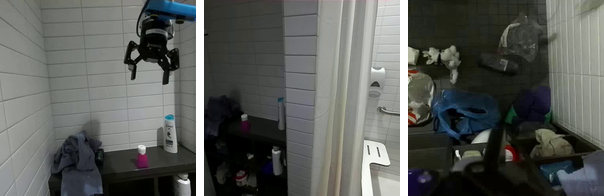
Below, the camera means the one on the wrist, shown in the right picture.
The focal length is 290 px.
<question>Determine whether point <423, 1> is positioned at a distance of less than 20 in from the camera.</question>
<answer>No</answer>
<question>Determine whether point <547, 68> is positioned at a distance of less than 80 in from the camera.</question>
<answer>Yes</answer>
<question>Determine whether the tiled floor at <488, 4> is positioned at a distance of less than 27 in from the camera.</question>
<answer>No</answer>
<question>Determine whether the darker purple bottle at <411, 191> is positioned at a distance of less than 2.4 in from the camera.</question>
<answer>No</answer>
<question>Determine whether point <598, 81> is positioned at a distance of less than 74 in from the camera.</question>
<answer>Yes</answer>
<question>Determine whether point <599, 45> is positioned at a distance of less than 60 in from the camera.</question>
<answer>Yes</answer>
